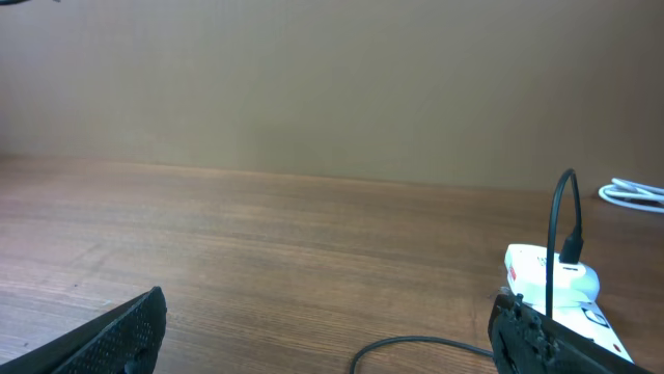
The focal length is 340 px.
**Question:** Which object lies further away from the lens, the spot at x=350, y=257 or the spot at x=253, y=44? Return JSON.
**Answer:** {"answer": "spot at x=253, y=44"}

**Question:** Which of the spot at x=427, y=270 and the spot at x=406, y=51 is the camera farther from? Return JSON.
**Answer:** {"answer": "spot at x=406, y=51"}

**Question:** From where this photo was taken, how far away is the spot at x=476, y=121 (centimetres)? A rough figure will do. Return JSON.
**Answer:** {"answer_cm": 56}

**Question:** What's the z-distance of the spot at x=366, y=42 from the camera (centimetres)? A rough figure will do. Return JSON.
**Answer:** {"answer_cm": 55}

